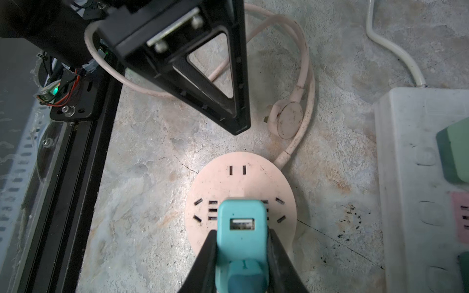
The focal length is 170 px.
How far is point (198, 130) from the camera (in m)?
0.203
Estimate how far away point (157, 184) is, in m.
0.193
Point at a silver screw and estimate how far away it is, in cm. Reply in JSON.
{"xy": [197, 20], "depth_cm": 7.5}
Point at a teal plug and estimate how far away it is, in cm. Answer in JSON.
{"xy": [241, 270], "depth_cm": 6.5}
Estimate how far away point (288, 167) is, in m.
0.177
